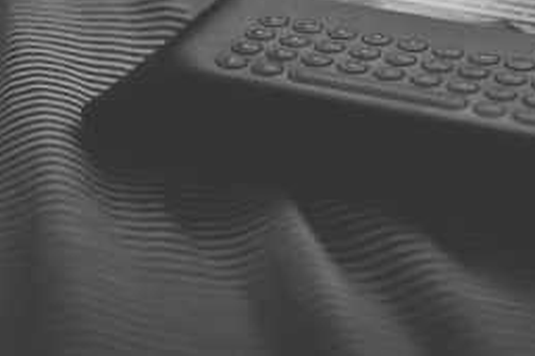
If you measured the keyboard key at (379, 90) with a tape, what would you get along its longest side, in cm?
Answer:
Approximately 3.5 centimetres.
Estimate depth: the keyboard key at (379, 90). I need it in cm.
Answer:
It's 36.3 centimetres away.
